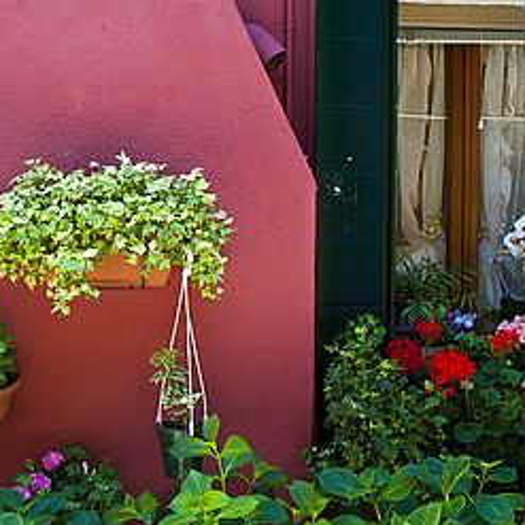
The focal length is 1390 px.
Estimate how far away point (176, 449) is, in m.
4.541
